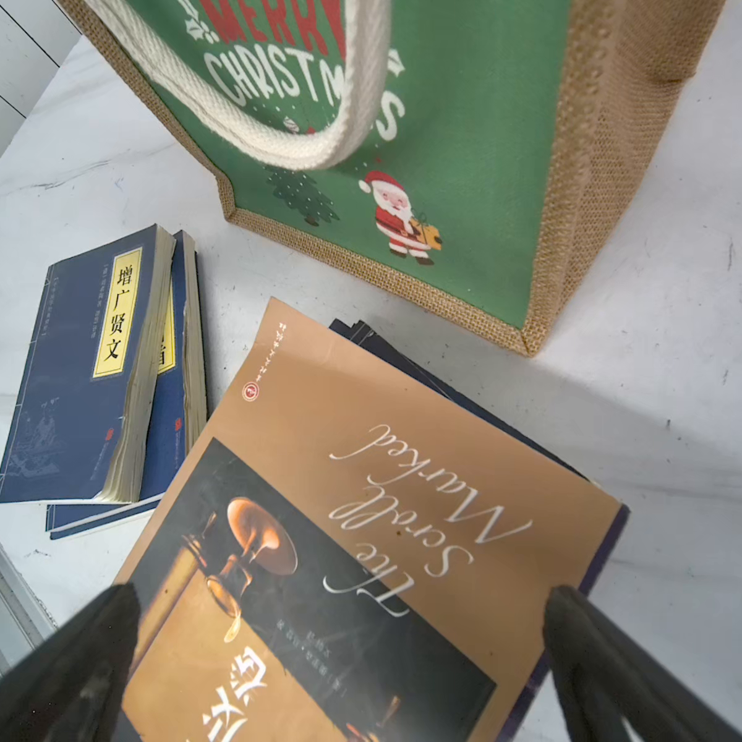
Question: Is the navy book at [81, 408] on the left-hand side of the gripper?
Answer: Yes

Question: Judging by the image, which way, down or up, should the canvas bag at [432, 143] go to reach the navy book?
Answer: Down

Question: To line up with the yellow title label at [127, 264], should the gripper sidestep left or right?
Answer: Left

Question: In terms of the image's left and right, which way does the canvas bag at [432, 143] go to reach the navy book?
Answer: Left

